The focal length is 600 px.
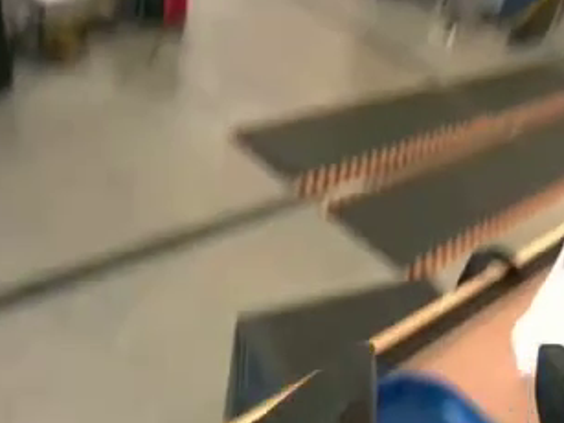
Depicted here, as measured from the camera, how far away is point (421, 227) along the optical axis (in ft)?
8.11

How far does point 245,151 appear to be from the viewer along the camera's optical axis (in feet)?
9.04

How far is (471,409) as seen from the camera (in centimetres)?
56.4

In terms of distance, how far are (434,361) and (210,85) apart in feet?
8.98

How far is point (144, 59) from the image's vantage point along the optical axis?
130.55 inches

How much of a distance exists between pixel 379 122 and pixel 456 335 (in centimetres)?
262.3

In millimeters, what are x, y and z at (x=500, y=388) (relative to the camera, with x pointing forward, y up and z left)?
(627, -200, -245)

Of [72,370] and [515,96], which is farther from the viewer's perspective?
[515,96]

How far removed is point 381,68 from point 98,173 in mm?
2043

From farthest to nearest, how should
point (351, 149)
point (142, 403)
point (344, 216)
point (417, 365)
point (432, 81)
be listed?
1. point (432, 81)
2. point (351, 149)
3. point (344, 216)
4. point (142, 403)
5. point (417, 365)

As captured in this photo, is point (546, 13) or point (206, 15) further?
point (546, 13)

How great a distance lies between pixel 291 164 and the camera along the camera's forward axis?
8.936 feet

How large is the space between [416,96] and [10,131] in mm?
2114

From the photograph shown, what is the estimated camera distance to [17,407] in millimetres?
1595

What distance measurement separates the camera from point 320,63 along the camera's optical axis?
3700 mm

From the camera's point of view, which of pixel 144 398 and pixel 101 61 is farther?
pixel 101 61

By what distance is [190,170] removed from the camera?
2567 mm

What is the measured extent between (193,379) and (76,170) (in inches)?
43.30

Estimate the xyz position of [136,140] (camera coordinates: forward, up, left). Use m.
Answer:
(2.688, 0.287, 0.582)

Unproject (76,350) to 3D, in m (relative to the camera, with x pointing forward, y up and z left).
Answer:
(1.760, -0.388, 0.555)

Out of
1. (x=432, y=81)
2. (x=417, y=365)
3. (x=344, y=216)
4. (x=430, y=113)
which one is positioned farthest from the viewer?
(x=432, y=81)

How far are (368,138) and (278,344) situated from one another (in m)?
2.09

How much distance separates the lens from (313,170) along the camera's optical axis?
271.0 cm
